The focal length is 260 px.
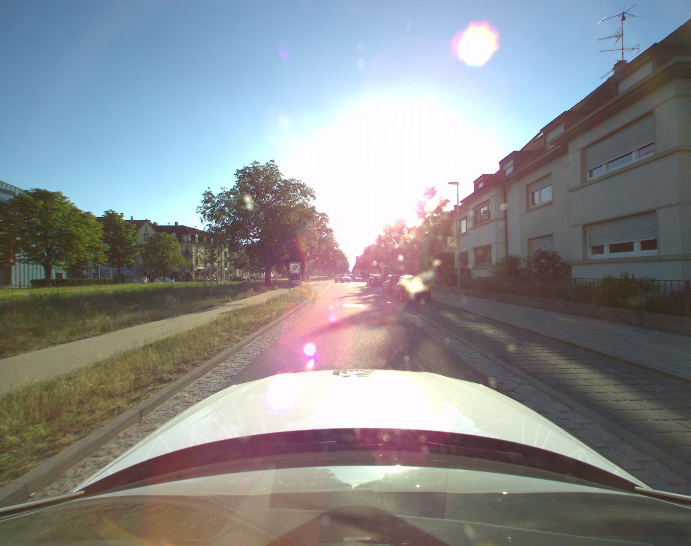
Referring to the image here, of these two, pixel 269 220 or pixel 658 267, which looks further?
pixel 269 220

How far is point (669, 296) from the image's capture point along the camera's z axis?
5920mm

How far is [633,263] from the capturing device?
337 inches

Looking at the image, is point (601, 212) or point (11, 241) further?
point (11, 241)

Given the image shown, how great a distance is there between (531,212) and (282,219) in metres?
17.8

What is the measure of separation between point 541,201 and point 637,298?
348 inches

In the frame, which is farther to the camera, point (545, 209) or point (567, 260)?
point (545, 209)

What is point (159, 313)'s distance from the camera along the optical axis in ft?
30.4

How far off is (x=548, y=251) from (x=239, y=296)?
1673cm

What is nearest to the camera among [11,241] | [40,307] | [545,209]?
[40,307]

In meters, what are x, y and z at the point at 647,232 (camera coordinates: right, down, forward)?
(9.46, -1.23, 8.23)

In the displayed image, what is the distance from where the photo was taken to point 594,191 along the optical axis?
9833mm

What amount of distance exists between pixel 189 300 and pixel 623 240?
18526 mm

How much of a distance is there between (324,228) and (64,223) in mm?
29999

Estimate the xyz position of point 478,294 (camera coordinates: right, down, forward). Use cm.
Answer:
(711, 124, 1436)

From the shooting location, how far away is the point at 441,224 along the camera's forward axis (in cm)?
2960

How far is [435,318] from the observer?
8.88 m

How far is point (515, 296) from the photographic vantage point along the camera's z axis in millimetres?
11082

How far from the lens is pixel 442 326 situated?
761cm

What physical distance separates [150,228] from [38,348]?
84.9 meters

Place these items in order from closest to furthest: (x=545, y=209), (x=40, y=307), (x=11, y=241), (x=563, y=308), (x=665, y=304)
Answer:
(x=665, y=304)
(x=563, y=308)
(x=40, y=307)
(x=545, y=209)
(x=11, y=241)

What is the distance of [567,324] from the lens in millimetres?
6929

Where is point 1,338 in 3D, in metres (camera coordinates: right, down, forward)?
(-6.94, 1.32, 5.14)
